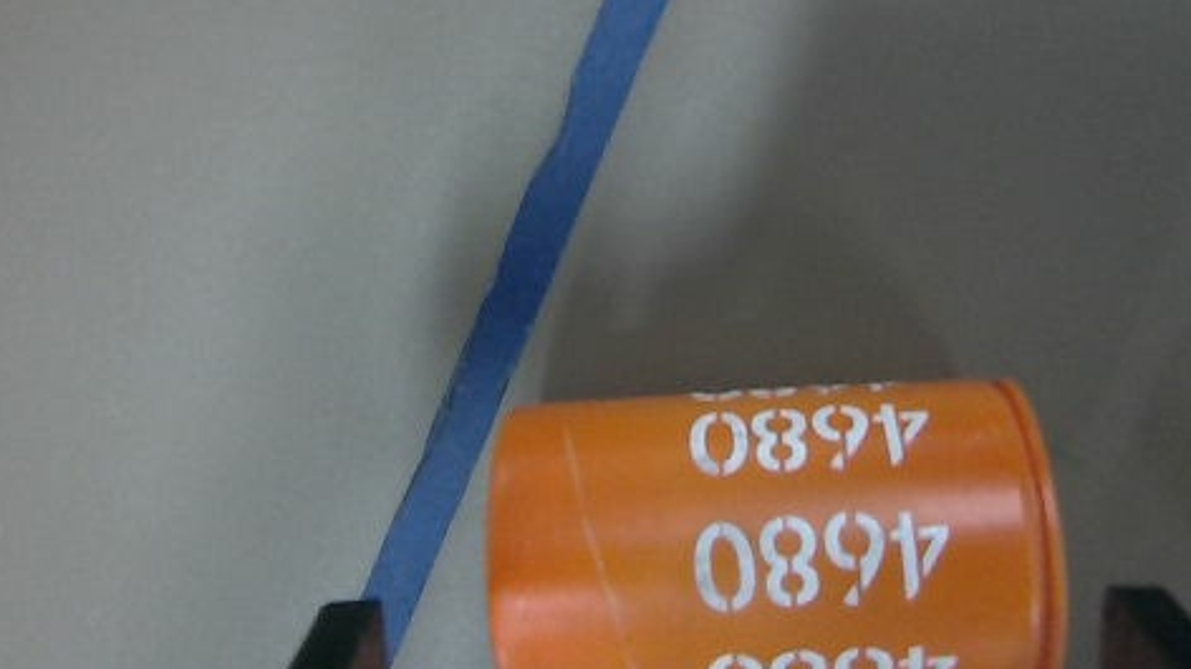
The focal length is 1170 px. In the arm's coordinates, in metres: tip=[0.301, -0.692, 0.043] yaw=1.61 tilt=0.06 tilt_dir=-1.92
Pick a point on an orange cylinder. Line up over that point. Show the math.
Orange cylinder: at (773, 549)
Spot straight below the gripper: (733, 613)
Error right in the image ≈ 0.005 m
Error up in the image ≈ 0.009 m
Image right, in the arm's axes = (cos(yaw), sin(yaw)) = (cos(1.61), sin(1.61)) = (-0.039, 0.999)
Image up, in the arm's axes = (-sin(yaw), cos(yaw)) = (-0.999, -0.039)
Move = error right × image right + error up × image up = 0.005 × (-0.039, 0.999) + 0.009 × (-0.999, -0.039) = (-0.009, 0.005) m
Goal = tip + move = (0.301, -0.692) + (-0.009, 0.005) = (0.292, -0.687) m
Length of the move = √((-0.009)² + 0.005²) = 0.010 m
Lined up before the move (within 0.02 m)? 0.010 < 0.02, so yes
